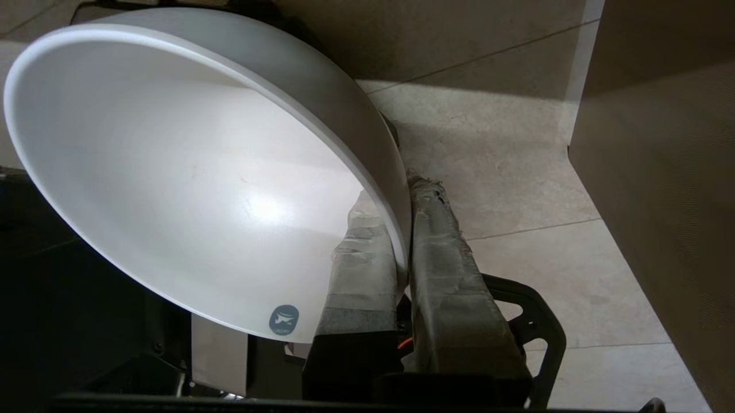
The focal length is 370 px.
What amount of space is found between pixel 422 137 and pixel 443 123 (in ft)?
0.145

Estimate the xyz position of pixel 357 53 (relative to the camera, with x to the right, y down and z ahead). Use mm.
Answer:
(-21, -258, 619)

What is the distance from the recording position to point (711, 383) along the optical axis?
0.238 meters

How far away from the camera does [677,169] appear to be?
293 millimetres

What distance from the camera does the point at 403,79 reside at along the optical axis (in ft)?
2.038

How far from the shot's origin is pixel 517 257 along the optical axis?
2.429 ft

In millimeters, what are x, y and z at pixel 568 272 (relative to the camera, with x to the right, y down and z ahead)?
(395, 130, 733)

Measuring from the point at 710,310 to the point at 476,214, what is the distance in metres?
0.473

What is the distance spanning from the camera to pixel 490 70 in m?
0.584

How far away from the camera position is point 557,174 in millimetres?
639

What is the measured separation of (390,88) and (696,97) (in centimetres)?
43.2

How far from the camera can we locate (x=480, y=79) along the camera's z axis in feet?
1.947

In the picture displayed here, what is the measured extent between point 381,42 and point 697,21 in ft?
1.357

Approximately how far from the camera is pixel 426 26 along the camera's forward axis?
1.889 ft

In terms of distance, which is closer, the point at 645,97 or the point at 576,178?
the point at 645,97

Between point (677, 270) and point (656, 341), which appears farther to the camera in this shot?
point (656, 341)

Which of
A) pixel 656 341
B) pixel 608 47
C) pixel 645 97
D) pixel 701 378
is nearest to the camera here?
pixel 701 378
